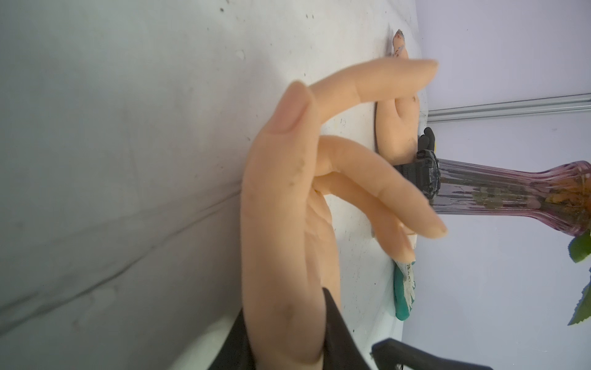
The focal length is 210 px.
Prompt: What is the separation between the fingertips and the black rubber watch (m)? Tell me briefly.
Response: Estimated at 0.205 m.

